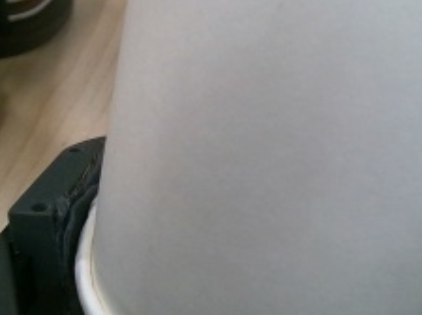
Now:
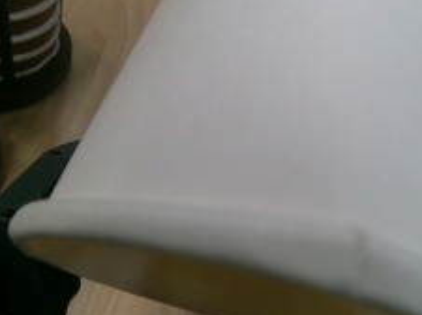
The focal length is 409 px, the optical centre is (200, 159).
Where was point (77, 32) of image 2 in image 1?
out of view
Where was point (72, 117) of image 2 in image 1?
[71, 67]
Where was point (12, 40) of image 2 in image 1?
out of view
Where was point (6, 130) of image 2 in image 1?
out of view
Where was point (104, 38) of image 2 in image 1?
out of view
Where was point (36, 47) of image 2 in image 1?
out of view
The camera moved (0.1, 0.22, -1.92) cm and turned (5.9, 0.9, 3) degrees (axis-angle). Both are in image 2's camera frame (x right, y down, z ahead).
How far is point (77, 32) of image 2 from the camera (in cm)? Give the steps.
Match in image 1: out of view, so can't triangulate
Depth ≈ 30.9 cm
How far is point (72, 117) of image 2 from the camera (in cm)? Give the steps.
Match in image 1: (71, 67)
Lens distortion: small
With the camera's turn undone = (71, 67) rotated by (-5.9, -0.9, -3) degrees = (63, 117)
Disparity in x = 63 - 72 = -9 px, too small to triangulate
Depth ≈ 25.9 cm
